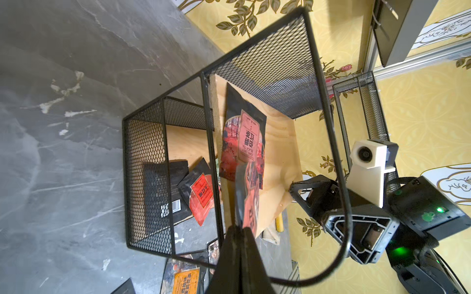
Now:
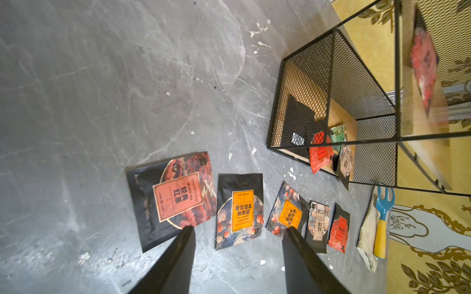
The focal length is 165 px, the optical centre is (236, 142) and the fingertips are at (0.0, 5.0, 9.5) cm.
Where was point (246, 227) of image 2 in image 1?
out of view
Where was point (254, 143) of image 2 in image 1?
[104, 255]
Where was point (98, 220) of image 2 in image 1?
out of view
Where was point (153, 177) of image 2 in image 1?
out of view
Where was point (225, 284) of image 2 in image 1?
out of view
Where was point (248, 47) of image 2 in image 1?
[41, 132]
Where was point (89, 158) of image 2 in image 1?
out of view
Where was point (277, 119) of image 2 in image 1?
[133, 204]
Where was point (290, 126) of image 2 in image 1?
[154, 201]
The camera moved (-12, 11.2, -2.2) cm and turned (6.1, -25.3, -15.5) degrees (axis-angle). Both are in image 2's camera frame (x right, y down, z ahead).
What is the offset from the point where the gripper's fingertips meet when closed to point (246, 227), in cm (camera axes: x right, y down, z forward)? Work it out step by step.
Match in image 1: out of view, so can't triangulate
Depth ≈ 24.0 cm
Right of the camera ≈ 1.5 cm
Down from the camera ≈ 11.6 cm
From the fingertips = (right, down, depth) − fingertips = (1.5, 11.6, 24.0) − (0.0, 5.0, 9.5) = (1.5, 6.6, 14.5) cm
Would closing now pinch that exact spot? no
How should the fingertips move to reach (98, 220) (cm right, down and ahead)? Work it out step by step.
Match in image 1: out of view, so can't triangulate
Depth ≈ 15.1 cm
Right of the camera ≈ -12.7 cm
Down from the camera ≈ 6.7 cm
From the fingertips = (right, down, depth) − fingertips = (-12.7, 6.7, 15.1) − (0.0, 5.0, 9.5) = (-12.7, 1.7, 5.6) cm
Would closing now pinch that exact spot? no
